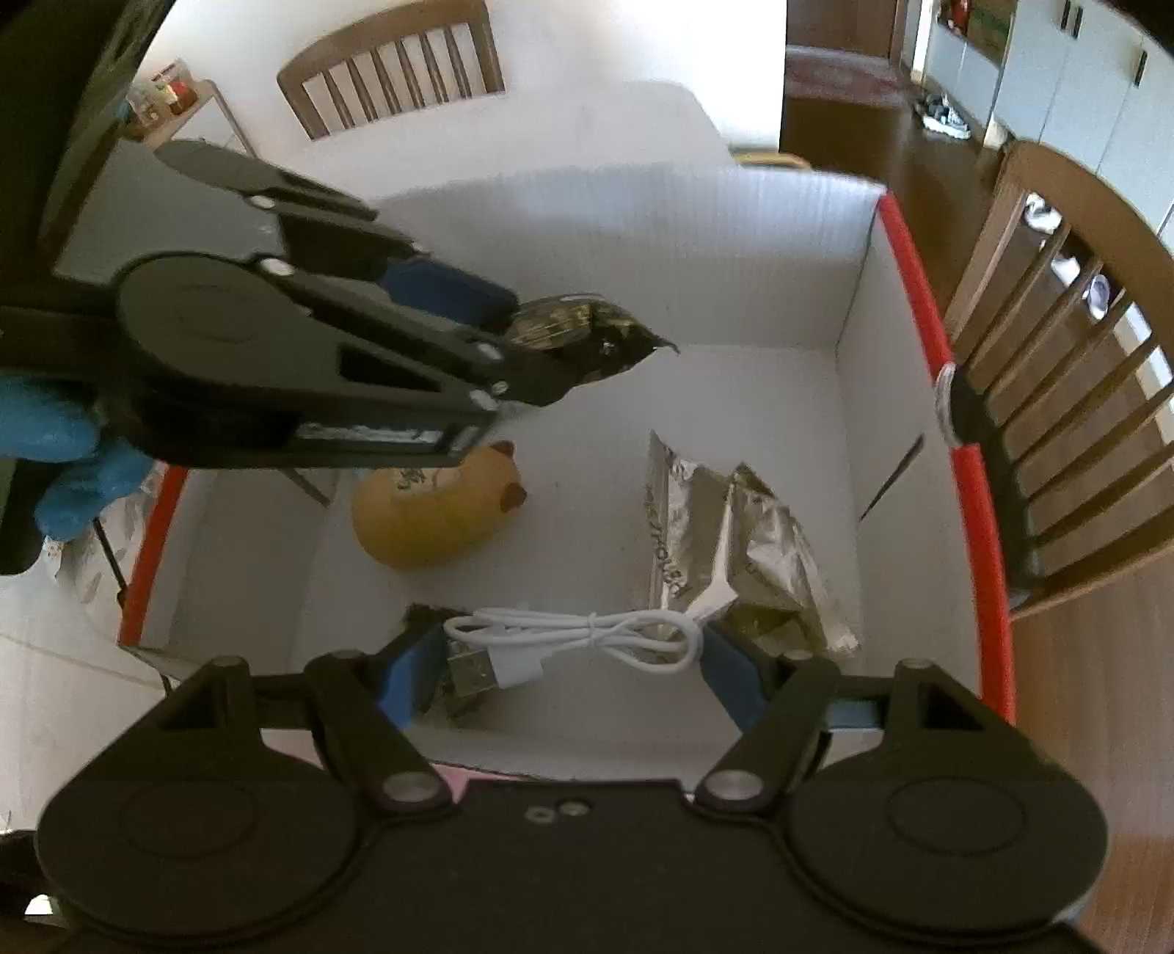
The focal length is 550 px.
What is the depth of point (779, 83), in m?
0.896
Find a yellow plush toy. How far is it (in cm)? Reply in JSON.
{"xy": [409, 514], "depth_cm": 21.4}
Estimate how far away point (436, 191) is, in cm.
20.4
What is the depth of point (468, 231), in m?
0.224
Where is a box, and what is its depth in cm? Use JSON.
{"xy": [789, 286], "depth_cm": 22.9}
